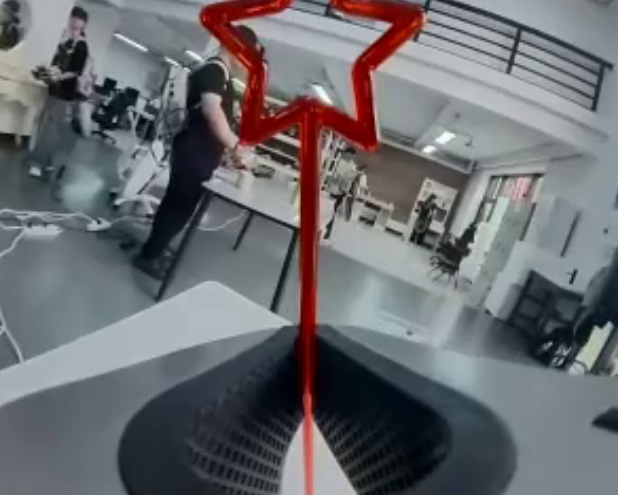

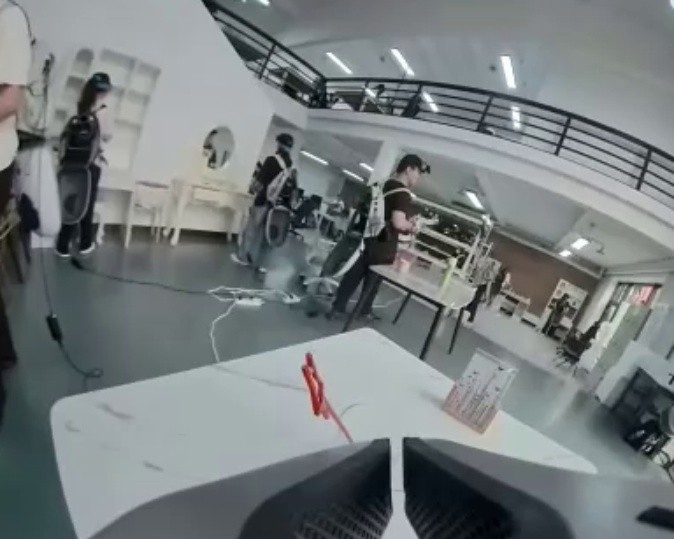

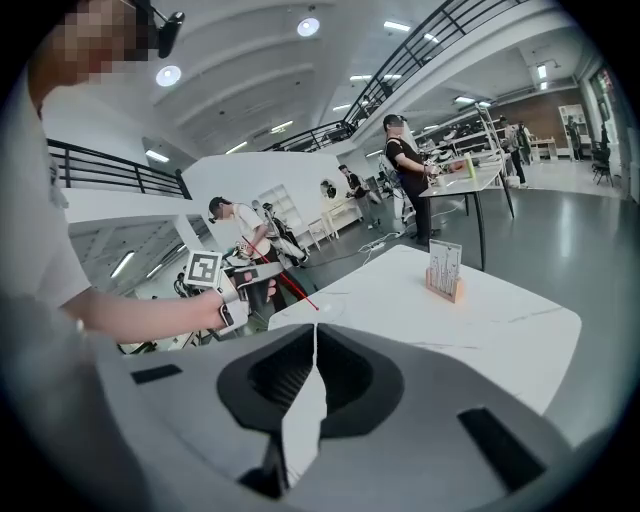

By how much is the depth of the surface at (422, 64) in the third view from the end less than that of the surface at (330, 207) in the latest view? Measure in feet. 2.2 ft.
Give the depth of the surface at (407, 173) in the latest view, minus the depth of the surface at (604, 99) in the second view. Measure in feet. -3.9 ft.
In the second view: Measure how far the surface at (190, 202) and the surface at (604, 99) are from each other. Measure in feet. 19.9 ft.
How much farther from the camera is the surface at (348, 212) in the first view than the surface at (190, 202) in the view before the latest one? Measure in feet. 7.3 ft.
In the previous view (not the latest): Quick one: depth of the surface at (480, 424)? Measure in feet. 1.4 ft.
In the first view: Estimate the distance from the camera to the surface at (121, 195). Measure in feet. 8.5 ft.
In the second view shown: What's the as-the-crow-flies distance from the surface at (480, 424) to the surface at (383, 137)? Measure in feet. 16.2 ft.
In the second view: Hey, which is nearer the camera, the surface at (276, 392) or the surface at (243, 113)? The surface at (276, 392).
